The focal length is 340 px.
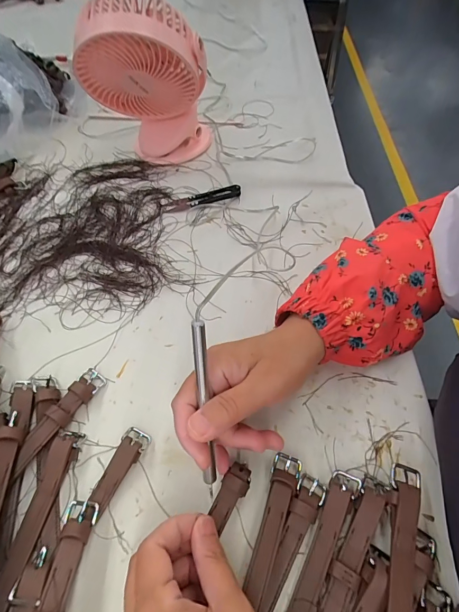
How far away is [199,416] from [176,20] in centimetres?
37.7

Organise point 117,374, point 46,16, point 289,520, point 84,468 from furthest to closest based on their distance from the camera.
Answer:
point 46,16, point 117,374, point 84,468, point 289,520

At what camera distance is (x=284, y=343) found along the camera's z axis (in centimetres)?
26.0

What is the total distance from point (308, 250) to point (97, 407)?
28.2 cm

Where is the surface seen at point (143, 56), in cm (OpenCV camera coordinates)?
(-8.7, -25.3, 34.9)

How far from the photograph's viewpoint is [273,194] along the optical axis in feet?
1.50

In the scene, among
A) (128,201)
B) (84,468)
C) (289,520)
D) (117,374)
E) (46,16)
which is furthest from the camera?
(46,16)

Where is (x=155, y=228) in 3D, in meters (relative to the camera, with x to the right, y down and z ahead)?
(-0.090, -0.094, 0.418)

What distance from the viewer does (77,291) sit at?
0.36 metres

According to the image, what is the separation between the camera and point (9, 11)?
2.407ft

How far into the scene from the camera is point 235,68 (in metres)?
0.65

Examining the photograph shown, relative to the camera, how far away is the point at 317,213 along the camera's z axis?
1.435ft

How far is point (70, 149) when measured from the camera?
0.49m

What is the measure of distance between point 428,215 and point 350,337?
15.5 centimetres

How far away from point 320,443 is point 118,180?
38.8 cm

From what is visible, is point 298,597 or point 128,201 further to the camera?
point 128,201

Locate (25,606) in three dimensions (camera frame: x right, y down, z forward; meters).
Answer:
(-0.126, 0.186, 0.212)

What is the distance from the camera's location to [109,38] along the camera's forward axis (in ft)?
1.08

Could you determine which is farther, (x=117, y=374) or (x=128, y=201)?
(x=128, y=201)

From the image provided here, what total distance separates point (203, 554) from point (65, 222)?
1.231 ft

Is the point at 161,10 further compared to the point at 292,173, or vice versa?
the point at 292,173

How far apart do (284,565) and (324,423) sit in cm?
10.9

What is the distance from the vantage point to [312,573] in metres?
0.24
